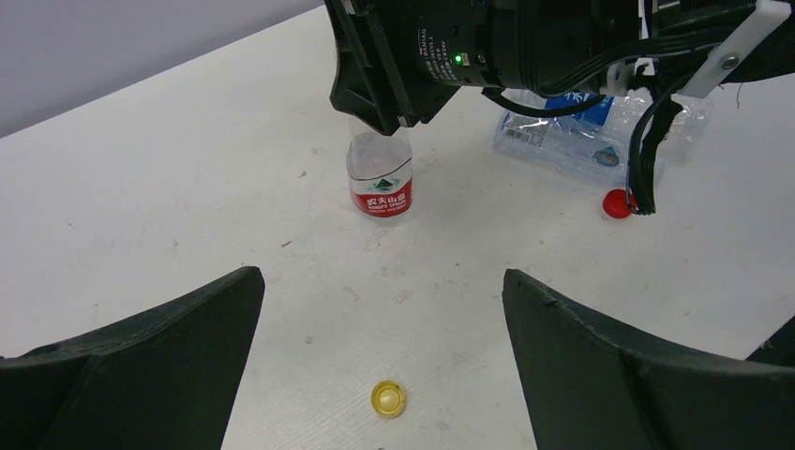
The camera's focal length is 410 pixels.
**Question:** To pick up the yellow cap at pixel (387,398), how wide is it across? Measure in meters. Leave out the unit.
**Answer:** 0.030

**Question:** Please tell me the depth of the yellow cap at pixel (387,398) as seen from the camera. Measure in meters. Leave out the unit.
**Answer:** 0.361

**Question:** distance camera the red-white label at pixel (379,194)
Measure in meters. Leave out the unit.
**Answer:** 0.399

